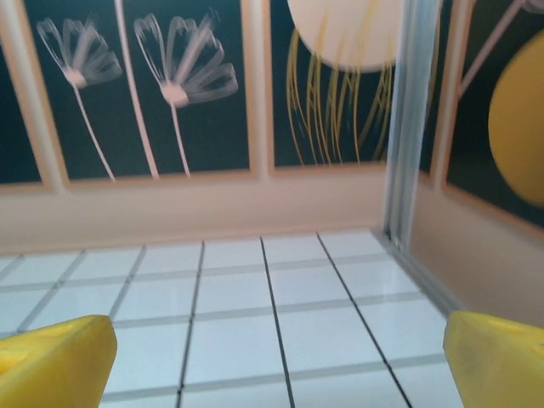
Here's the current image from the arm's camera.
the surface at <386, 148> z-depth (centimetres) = 61
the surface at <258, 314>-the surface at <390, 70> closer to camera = surface at <258, 314>
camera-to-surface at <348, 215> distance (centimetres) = 65
